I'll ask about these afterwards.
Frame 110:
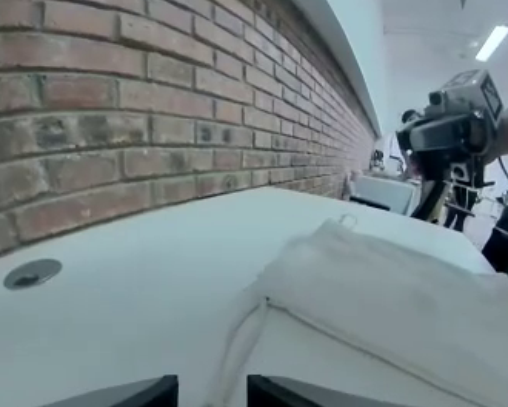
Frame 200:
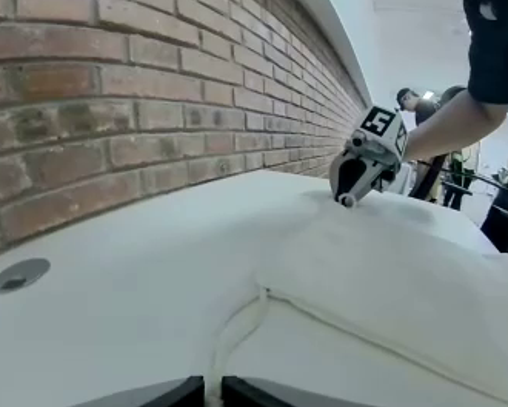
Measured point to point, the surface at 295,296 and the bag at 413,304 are 10.7cm apart.
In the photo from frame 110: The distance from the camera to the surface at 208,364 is 11.8cm.
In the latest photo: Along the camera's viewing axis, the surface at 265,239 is 25.3cm out.
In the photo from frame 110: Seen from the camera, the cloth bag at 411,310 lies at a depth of 19.0cm.
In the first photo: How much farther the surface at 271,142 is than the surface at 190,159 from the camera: 31.5cm.
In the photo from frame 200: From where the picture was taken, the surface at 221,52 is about 54.0cm away.
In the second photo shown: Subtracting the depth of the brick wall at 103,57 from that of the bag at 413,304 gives -13.2cm.
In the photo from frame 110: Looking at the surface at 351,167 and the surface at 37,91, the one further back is the surface at 351,167.
